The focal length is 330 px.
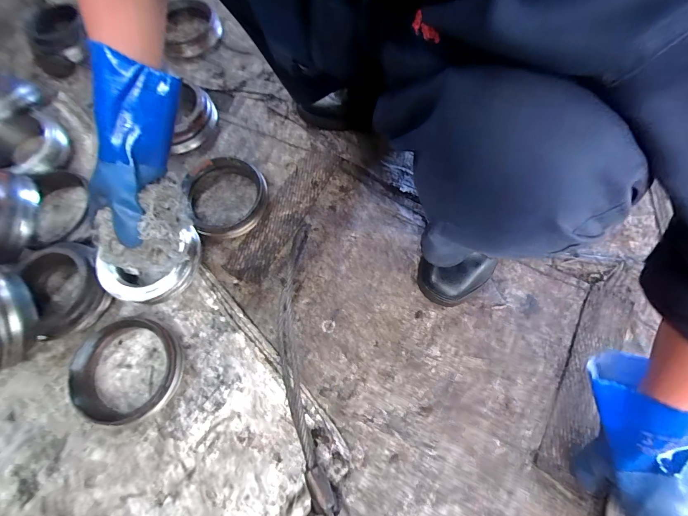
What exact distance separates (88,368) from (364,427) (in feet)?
1.424

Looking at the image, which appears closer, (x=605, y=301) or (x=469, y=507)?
(x=469, y=507)

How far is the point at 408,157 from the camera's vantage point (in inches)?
25.10

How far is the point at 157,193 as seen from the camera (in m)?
0.405

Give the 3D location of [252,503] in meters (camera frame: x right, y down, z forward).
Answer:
(-0.126, 0.338, 0.451)

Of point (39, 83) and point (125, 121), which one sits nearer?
point (125, 121)

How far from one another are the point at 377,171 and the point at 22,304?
616mm

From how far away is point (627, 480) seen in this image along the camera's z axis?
1.173 feet

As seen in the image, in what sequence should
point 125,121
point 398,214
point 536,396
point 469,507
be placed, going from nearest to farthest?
point 125,121
point 469,507
point 536,396
point 398,214

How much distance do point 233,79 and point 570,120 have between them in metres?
0.734

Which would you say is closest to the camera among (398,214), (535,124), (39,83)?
(535,124)

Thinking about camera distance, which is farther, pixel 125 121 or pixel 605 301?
pixel 605 301

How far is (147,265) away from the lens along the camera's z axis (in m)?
0.431

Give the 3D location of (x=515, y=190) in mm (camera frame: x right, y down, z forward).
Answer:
(90, -36, 172)

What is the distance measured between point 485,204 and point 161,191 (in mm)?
386

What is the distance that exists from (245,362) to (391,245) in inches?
12.15

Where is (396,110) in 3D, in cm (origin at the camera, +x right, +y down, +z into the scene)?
(3.8, -10.8, 23.9)

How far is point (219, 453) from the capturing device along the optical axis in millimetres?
468

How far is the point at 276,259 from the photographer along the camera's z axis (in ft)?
1.881

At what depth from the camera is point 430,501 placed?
0.443 m

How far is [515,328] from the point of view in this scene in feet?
1.705

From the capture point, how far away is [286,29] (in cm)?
27.6

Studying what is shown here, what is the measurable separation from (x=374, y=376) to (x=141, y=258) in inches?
14.53
